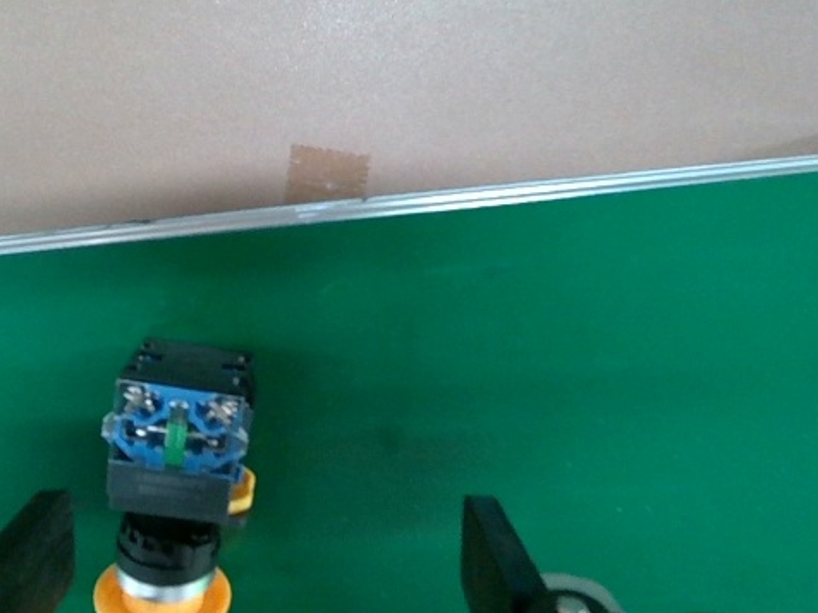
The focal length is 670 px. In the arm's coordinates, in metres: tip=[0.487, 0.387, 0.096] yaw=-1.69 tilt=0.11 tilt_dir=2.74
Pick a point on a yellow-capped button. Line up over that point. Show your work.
Yellow-capped button: pixel (176, 491)
Where the gripper would land: (283, 445)
Error right in the image ≈ -0.023 m
Error up in the image ≈ 0.007 m (as if seen from straight overhead; perspective puts the point's pixel below the landing spot)
Image right, in the arm's axes = (cos(yaw), sin(yaw)) = (cos(-1.69), sin(-1.69)) = (-0.119, -0.993)
Image up, in the arm's axes = (-sin(yaw), cos(yaw)) = (0.993, -0.119)
Move = error right · image right + error up · image up = -0.023 · (-0.119, -0.993) + 0.007 · (0.993, -0.119) = (0.010, 0.022) m
New position = tip + move = (0.487, 0.387) + (0.010, 0.022) = (0.497, 0.409) m
Distance to move = √(0.010² + 0.022²) = 0.024 m
Lined up to begin with (within 0.02 m)? 0.024 ≥ 0.02, so no
